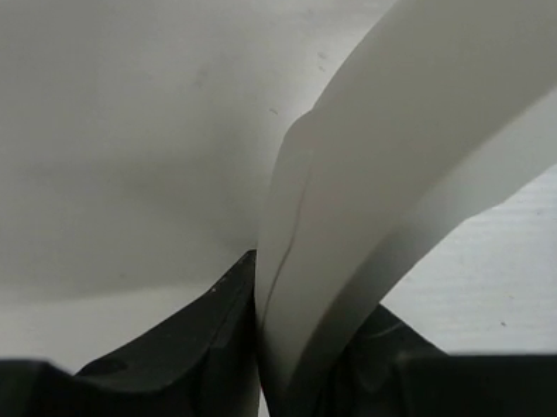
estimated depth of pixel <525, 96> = 6.8cm
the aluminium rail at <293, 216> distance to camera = no aluminium rail in this image
